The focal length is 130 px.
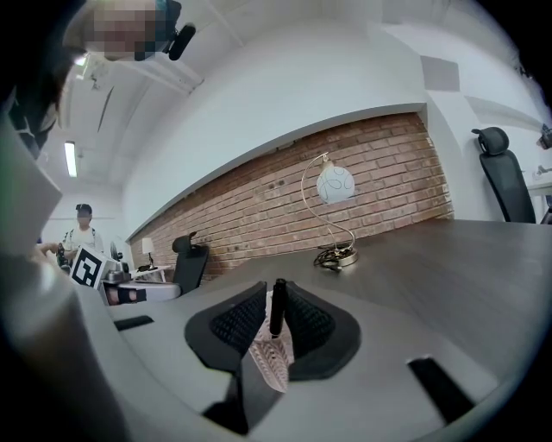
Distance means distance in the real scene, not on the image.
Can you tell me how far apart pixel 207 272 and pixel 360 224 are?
1.296 metres

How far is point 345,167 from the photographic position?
671 mm

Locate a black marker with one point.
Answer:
(278, 316)

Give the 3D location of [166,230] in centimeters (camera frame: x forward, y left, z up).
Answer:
(141.3, 144.3, -15.8)

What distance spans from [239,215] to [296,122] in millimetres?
719

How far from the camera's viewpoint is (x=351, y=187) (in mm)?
383

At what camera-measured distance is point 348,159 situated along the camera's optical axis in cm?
66.1

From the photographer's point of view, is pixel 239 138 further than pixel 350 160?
Yes

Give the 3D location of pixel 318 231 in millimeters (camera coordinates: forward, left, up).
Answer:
(734, -251, -75)

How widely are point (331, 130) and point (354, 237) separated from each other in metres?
0.665

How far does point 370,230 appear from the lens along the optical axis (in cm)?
62.5

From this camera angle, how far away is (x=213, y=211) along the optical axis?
1.046m

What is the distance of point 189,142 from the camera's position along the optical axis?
0.999 m

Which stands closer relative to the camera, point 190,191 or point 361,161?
point 361,161

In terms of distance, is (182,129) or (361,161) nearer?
(361,161)

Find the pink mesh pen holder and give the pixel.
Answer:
(272, 363)

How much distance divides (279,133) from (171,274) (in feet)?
6.550

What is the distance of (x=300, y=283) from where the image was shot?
359mm

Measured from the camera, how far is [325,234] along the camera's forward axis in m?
0.719
